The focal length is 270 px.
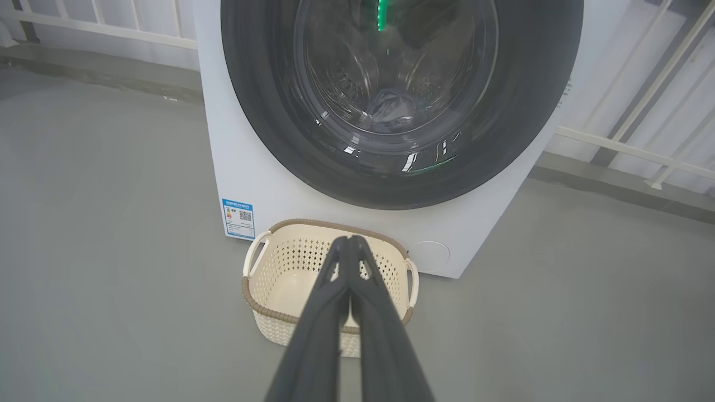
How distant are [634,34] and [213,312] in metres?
1.68

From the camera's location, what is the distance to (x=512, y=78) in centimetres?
35.9

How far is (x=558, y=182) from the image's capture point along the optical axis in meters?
1.26

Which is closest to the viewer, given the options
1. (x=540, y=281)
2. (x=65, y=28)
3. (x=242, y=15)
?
(x=242, y=15)

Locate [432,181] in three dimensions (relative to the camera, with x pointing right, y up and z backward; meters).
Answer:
(0.121, 0.020, -0.442)

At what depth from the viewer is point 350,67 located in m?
0.45

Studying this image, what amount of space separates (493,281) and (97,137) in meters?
1.27

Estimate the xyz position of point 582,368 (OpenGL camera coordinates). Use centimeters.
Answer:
(46.5, -36.1, -53.7)

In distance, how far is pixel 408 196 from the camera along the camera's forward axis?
0.46 metres

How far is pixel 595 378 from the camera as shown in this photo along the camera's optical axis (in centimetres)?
52.2

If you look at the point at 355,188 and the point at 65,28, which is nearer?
the point at 355,188

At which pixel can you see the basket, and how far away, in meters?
[290, 268], 0.587 meters

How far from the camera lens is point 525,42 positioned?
1.107ft

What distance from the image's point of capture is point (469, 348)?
1.746 feet

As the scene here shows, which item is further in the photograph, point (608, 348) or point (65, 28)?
point (65, 28)

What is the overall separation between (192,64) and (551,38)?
4.245ft

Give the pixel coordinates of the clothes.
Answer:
(390, 112)

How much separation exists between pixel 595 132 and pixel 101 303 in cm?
183.3

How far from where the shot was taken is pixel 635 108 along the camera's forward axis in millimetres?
1130
